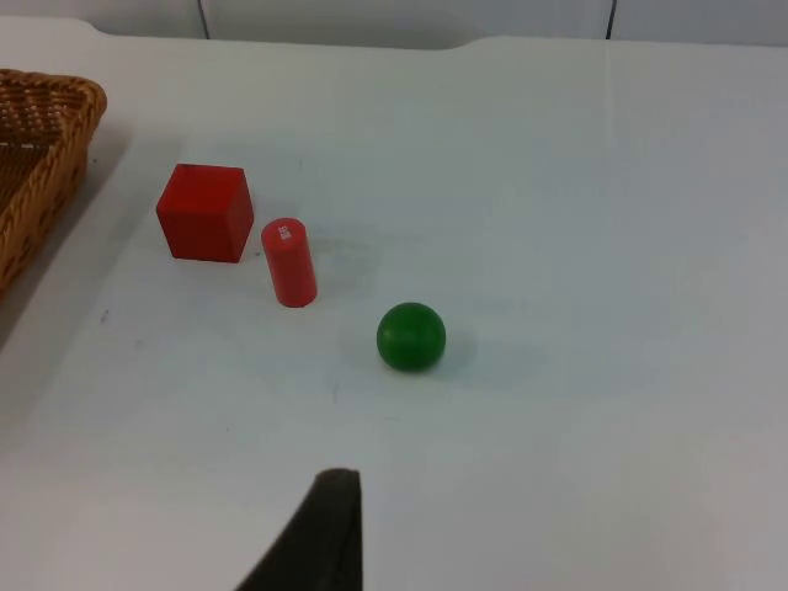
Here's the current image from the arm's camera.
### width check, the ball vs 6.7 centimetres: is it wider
no

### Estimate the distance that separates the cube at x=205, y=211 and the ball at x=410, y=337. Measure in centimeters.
16.8

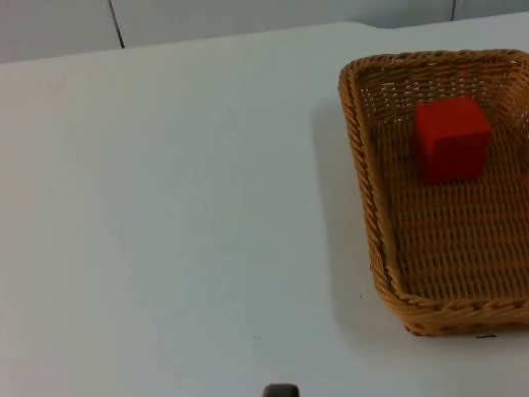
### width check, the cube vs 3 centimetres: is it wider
yes

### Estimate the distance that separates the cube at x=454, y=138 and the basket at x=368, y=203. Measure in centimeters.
10.0

